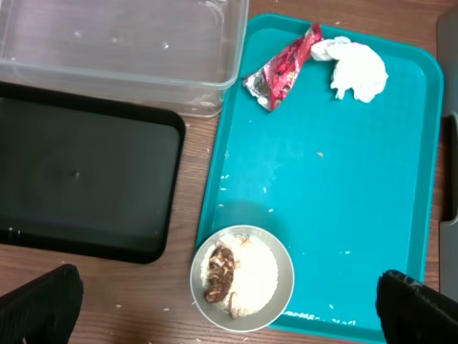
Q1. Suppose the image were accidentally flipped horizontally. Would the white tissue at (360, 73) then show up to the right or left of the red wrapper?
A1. left

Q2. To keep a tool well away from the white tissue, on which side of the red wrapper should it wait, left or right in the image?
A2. left

